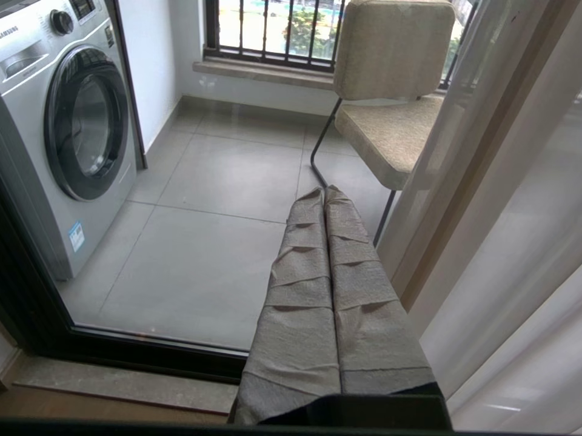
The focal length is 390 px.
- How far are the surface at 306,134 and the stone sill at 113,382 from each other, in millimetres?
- 1432 millimetres.
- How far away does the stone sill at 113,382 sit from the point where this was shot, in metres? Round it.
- 1.06 metres.
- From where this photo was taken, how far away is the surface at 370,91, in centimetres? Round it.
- 164 centimetres.
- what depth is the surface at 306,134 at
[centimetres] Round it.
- 204 centimetres.
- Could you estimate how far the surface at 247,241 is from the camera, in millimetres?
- 1515 millimetres.
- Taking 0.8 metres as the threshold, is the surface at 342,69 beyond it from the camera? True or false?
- True.
